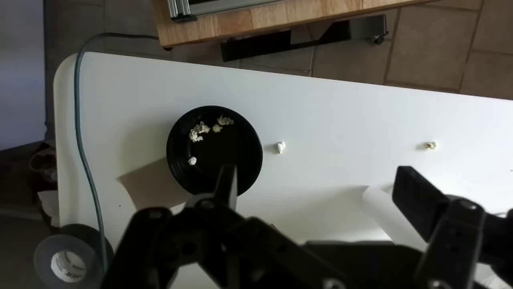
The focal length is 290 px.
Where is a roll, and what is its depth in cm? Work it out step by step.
Pixel: (68, 252)
Opposite edges: (33, 260), (100, 254)
Span in pixels = √((100 - 33)² + (260 - 254)²) = 67 px
Actual span ≈ 14.9 cm
Depth = focal length × actual span / span in pixels = 290 × 14.9 / 67 = 64.5 cm
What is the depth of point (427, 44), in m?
1.220
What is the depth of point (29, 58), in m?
1.364
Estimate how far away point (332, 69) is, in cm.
129.3
